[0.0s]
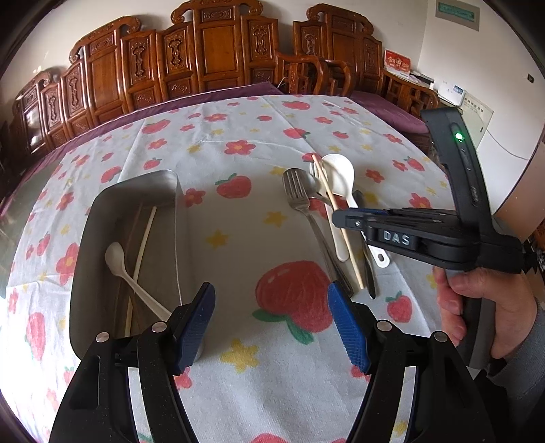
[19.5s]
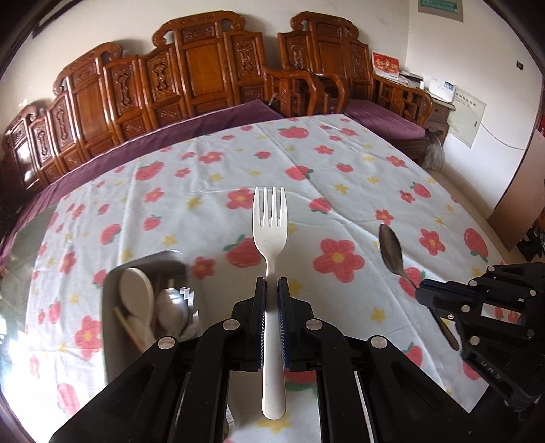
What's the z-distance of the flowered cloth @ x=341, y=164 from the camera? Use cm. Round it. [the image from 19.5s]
41 cm.
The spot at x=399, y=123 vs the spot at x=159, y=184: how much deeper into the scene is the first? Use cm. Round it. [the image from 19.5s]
47 cm.
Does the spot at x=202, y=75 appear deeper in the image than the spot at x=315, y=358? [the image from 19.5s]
Yes.
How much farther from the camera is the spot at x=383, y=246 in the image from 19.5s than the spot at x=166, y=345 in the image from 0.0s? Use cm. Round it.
8 cm.
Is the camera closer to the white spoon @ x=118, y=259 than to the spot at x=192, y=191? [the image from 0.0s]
Yes.
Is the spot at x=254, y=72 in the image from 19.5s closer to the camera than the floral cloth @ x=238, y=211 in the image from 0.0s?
No.
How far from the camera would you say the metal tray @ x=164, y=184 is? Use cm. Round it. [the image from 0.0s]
23 cm.
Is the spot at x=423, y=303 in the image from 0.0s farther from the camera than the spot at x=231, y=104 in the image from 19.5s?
No.
